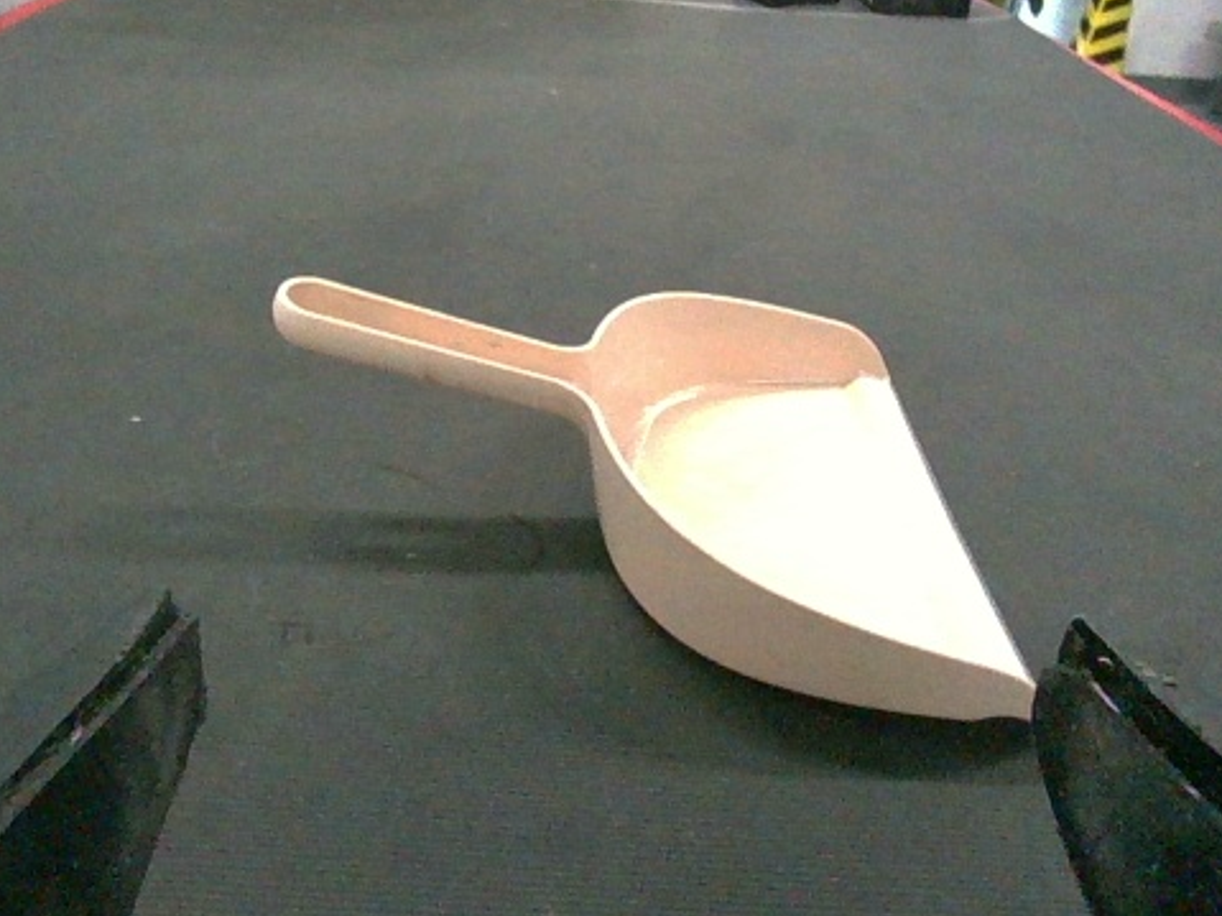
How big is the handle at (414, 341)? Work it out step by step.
Physical span ≈ 12.3 cm
Opposite edges: (273, 302), (580, 387)
Span in pixels = √((580 − 273)² + (387 − 302)²) = 319 px
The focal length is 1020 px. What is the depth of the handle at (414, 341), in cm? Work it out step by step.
Depth = focal length × physical span / span in pixels = 1020 × 12.3 / 319 = 39.3 cm
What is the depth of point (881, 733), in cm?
33.2
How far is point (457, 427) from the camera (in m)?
0.48
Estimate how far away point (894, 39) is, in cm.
129.0
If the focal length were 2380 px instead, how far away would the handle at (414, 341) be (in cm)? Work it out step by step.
Depth = focal length × physical span / span in pixels = 2380 × 12.3 / 319 = 91.8 cm
